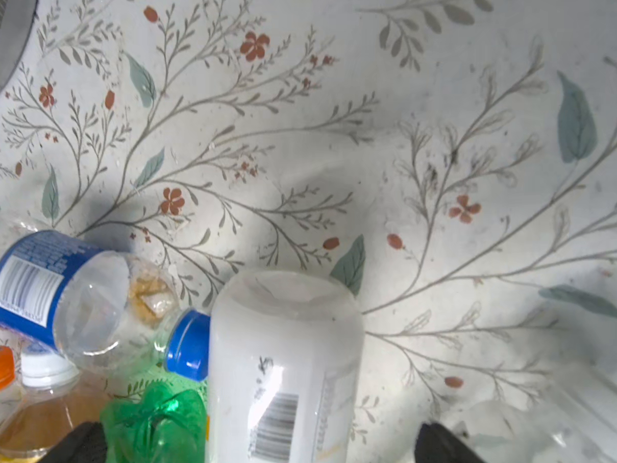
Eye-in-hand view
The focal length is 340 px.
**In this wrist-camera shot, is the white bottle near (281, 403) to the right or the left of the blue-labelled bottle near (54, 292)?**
right

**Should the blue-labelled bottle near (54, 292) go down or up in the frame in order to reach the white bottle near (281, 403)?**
down

